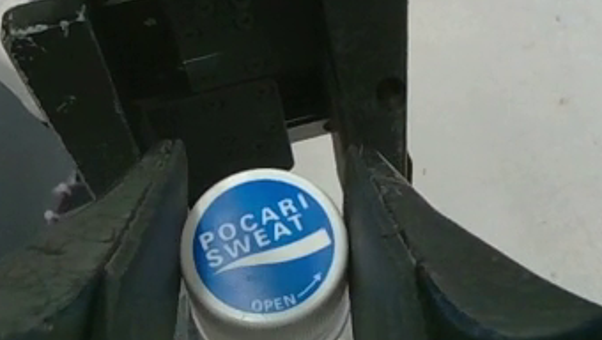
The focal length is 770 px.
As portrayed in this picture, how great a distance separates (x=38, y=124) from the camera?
2.477ft

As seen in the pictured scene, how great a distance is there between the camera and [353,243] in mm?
138

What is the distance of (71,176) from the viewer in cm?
70.9

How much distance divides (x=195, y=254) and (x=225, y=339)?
0.015 m

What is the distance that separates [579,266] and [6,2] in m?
0.419

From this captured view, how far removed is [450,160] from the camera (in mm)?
593

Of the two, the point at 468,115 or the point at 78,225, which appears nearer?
the point at 78,225

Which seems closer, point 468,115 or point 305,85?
point 305,85

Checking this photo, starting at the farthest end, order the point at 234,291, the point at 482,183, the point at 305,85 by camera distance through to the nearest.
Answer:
the point at 482,183 > the point at 305,85 > the point at 234,291

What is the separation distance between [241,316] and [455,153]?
486mm

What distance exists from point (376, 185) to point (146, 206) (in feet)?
0.117

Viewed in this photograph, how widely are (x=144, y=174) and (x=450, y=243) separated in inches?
2.10

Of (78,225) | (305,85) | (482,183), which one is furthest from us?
(482,183)

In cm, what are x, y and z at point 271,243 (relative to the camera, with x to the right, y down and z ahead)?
(-0.5, 1.2, 13.1)

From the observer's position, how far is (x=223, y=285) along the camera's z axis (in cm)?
12.8

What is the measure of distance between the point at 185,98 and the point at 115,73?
0.028 m

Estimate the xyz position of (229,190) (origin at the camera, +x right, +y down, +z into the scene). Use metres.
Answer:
(-0.012, 0.003, 0.135)

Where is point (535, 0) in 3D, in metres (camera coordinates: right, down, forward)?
(0.195, -0.140, 0.629)

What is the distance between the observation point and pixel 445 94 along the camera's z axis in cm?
61.9

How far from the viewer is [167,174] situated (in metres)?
0.127

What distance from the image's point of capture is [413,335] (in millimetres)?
80

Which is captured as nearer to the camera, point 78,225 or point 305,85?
point 78,225

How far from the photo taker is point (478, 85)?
0.613m
